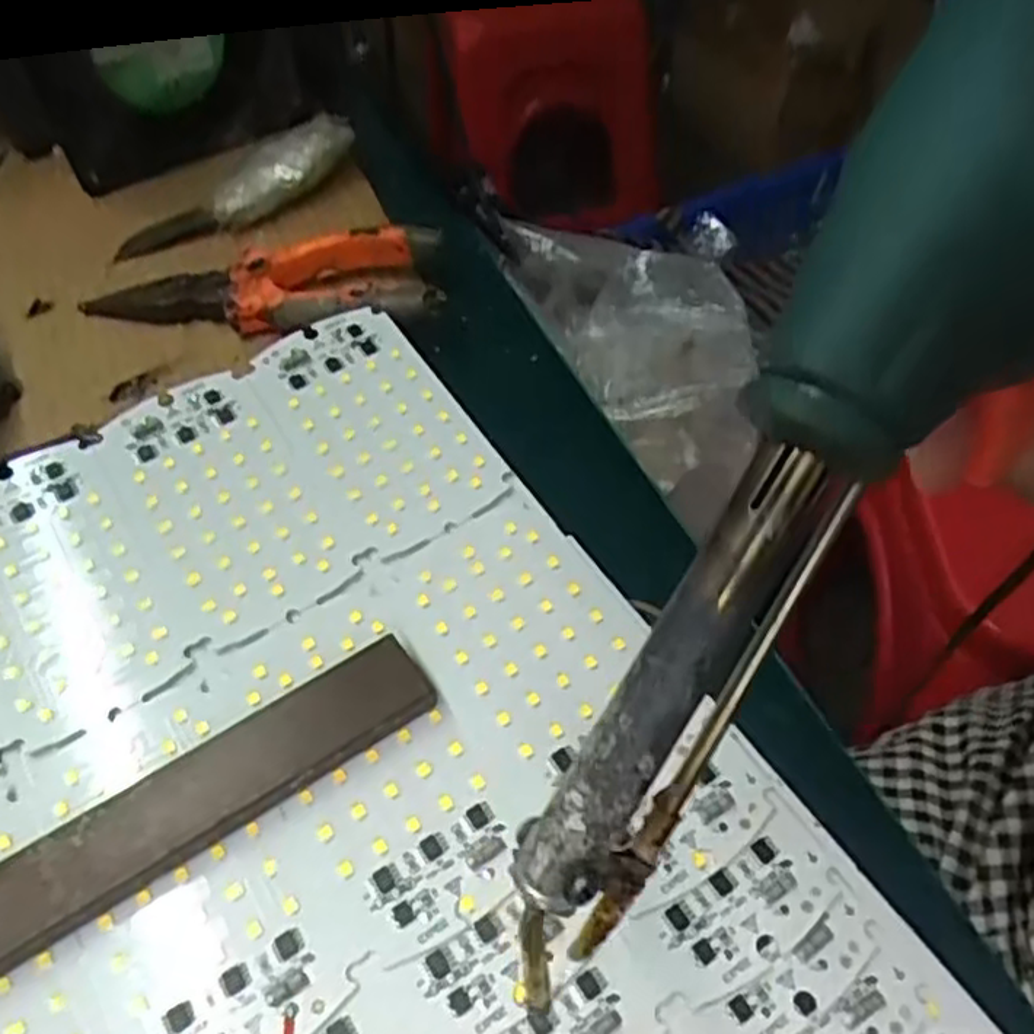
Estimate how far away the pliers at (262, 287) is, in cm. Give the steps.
Edges: (79, 305), (433, 258)
Physical size across the view: about 14.4 cm
Size in the image = sqrt((433 - 79)^2 + (305 - 258)^2) = 357 px
Focal length: about 920 px
Depth = focal length * physical size / size in the image = 920 * 14.4 / 357 = 37.1 cm
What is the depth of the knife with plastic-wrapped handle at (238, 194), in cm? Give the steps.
Edges: (116, 262), (342, 117)
Physical size across the view: about 12.1 cm
Size in the image = sqrt((342 - 116)^2 + (262 - 117)^2) = 269 px
Depth = focal length * physical size / size in the image = 920 * 12.1 / 269 = 41.4 cm
